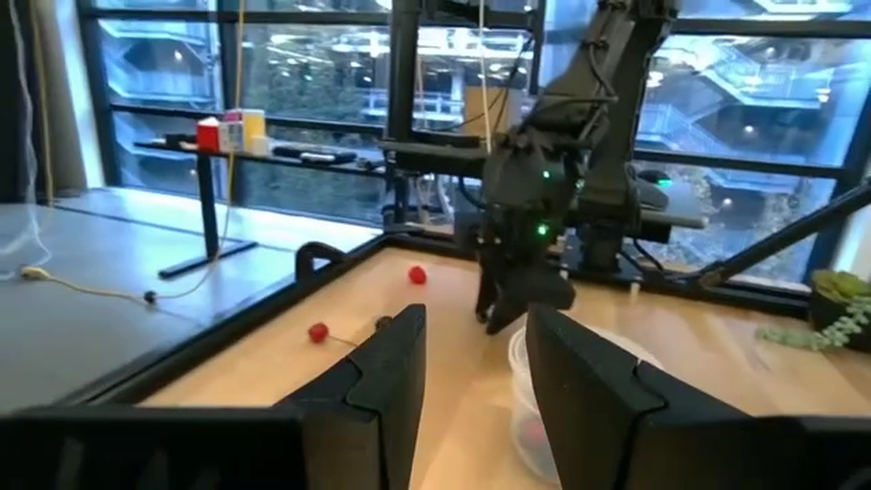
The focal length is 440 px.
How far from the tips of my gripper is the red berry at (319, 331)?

383 mm

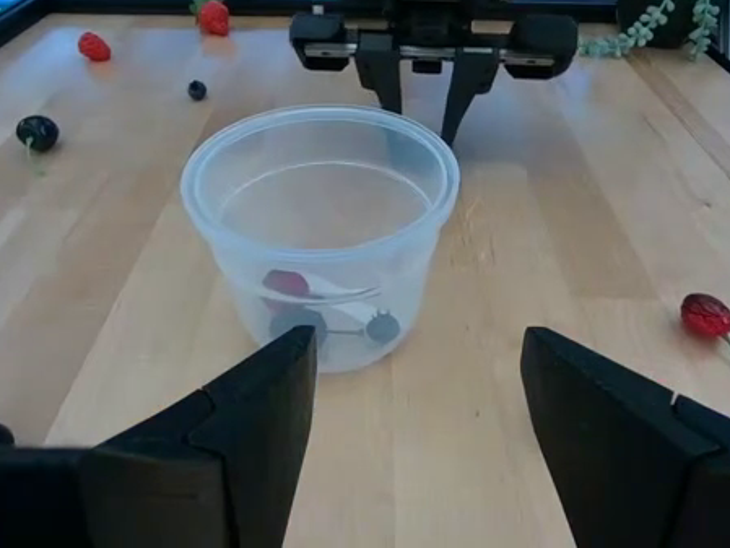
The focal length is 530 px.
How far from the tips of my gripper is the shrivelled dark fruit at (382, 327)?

109 mm

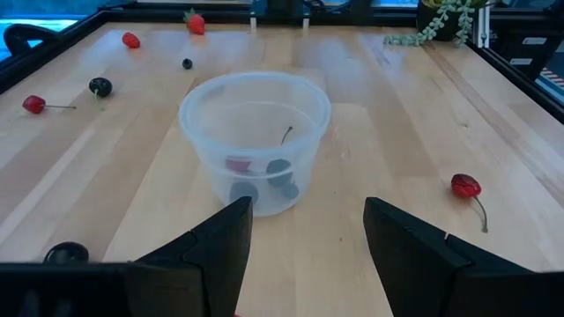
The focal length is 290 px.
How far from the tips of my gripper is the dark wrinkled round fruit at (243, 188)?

96 mm

